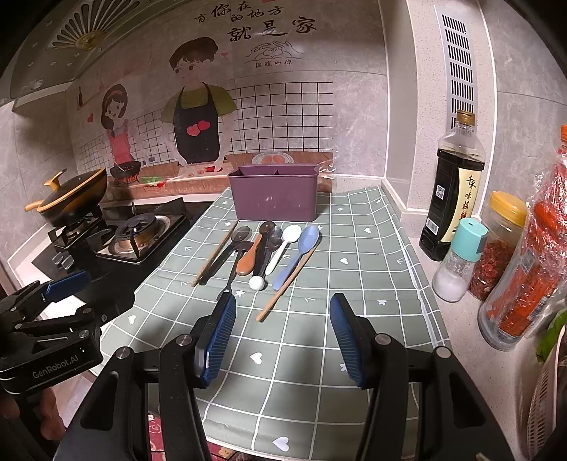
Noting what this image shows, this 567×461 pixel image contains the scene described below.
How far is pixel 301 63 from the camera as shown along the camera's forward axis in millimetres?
414

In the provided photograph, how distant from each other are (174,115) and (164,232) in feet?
1.26

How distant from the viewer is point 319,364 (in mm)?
208

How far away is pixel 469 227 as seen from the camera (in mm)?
206

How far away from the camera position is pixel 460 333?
0.665 ft

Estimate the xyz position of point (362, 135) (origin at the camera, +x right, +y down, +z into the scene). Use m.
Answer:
(0.207, -0.273, 0.495)

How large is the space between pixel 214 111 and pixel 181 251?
1.339ft

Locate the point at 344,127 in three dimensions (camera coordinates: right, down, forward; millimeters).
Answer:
(159, -292, 493)

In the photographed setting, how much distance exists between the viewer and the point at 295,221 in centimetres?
47.1

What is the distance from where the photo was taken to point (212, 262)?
1.232ft

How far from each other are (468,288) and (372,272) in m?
0.18

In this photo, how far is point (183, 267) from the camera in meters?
0.36

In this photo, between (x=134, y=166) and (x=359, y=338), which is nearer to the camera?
(x=359, y=338)

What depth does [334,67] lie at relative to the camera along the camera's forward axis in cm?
40.5

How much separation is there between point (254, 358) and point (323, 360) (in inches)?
3.00

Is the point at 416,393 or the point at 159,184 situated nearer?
the point at 416,393

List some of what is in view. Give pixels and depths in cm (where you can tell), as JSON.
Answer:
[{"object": "white spoon", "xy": [290, 234], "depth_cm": 41.2}, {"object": "chili jar", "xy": [496, 241]}, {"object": "lidded black pot", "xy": [74, 199]}, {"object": "brown wooden spoon", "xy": [250, 257], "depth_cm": 36.8}, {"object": "gas stove", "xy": [138, 234], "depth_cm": 41.4}, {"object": "soy sauce bottle", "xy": [452, 188], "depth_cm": 25.8}]
